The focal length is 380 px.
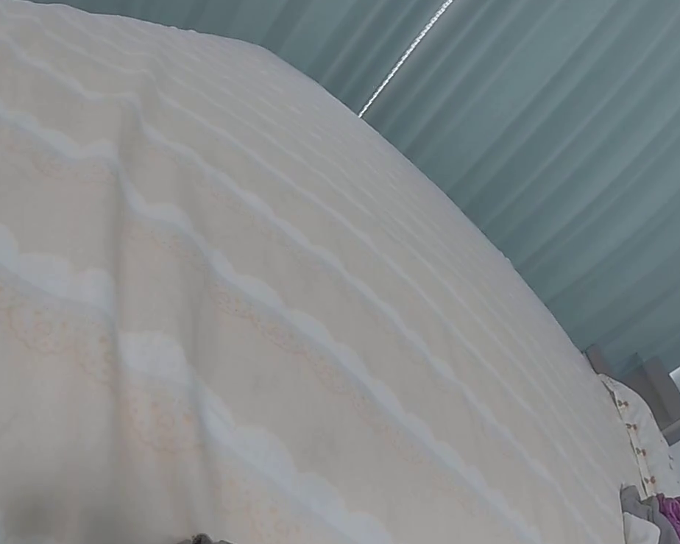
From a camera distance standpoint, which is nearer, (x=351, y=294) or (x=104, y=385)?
(x=104, y=385)

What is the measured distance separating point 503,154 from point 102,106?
1.333 m

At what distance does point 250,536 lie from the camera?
9.6cm

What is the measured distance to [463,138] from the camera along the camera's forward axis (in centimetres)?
131.4

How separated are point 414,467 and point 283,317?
100 millimetres

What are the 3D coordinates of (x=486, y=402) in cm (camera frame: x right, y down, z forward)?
(12.4, 9.9, 30.6)

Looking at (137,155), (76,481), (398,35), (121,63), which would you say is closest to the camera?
(76,481)

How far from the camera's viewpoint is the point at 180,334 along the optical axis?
129 millimetres

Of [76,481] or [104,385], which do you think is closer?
[76,481]

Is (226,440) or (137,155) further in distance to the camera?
(137,155)

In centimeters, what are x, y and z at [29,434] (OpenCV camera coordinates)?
(-7.7, 3.9, 6.8)

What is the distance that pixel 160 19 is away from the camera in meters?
1.267

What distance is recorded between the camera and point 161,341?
0.120 meters

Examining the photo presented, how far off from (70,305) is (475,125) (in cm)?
139.9

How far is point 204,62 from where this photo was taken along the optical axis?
48.0cm

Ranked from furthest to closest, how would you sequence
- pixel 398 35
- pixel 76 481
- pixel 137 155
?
pixel 398 35 → pixel 137 155 → pixel 76 481

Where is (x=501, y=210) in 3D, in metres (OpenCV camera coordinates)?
(0.567, -0.224, 1.381)

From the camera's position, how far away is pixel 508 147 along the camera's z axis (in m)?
1.305

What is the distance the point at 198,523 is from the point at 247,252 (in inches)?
5.51

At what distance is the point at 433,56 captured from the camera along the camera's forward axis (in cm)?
123.5

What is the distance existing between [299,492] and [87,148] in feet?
0.638

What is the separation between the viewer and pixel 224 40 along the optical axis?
2.538 feet

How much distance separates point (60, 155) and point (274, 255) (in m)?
0.126
